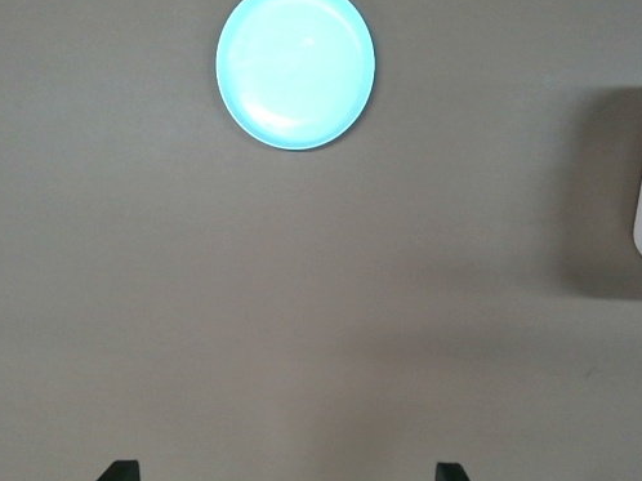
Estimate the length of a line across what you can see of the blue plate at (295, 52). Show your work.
Real size ≈ 18.4 cm
Edges: (217, 68), (374, 68)
Size in pixels = 374 − 217 = 157 px
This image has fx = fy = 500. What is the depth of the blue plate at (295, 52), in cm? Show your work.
Depth = focal length × real size ÷ size in pixels = 500 × 18.4 ÷ 157 = 58.6 cm
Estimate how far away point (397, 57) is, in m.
0.589
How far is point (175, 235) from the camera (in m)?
0.647
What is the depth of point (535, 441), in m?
0.699
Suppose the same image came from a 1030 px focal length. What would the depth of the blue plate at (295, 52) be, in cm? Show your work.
Depth = focal length × real size ÷ size in pixels = 1030 × 18.4 ÷ 157 = 120.7 cm
